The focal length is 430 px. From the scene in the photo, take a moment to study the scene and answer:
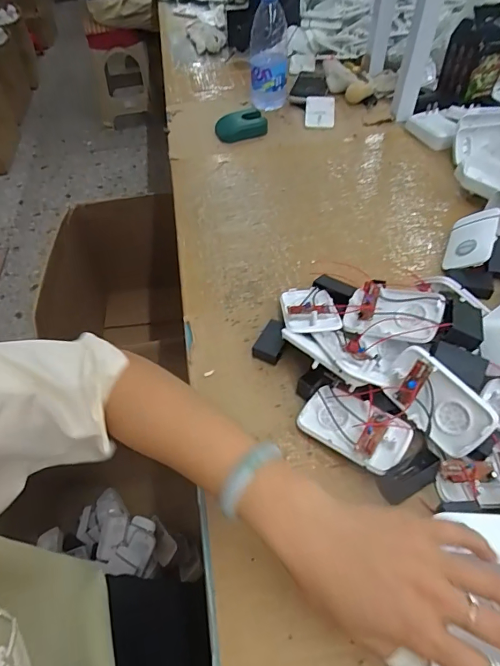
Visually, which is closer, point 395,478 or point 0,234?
point 395,478

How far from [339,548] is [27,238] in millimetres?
1882

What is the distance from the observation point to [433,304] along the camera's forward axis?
437 millimetres

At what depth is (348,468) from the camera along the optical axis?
400 millimetres

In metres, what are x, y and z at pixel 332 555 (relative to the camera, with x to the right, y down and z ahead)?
(0.050, 0.137, 0.273)

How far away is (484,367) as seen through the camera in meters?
0.413

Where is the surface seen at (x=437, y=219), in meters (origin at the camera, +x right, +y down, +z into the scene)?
(0.265, -0.163, 0.624)

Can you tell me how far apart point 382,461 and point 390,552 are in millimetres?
121

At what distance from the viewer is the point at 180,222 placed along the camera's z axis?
631 millimetres

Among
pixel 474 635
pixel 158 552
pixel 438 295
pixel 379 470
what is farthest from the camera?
pixel 158 552

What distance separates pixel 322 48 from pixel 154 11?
1.633 metres

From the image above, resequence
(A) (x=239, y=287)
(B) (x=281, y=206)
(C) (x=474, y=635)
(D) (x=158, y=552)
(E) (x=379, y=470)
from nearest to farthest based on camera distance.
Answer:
(C) (x=474, y=635) < (E) (x=379, y=470) < (A) (x=239, y=287) < (B) (x=281, y=206) < (D) (x=158, y=552)

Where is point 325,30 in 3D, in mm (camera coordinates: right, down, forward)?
(182, -741, 1034)

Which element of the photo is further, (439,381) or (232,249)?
(232,249)

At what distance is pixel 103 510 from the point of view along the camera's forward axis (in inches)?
41.32

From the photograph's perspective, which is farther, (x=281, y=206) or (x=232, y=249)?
(x=281, y=206)

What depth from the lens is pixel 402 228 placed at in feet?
2.023

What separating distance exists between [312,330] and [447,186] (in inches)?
16.17

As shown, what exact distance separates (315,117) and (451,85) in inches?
10.55

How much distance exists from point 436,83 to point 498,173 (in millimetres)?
380

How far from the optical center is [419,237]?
23.62 inches

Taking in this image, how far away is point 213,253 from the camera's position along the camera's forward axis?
1.917ft

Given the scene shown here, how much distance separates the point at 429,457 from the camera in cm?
39.2
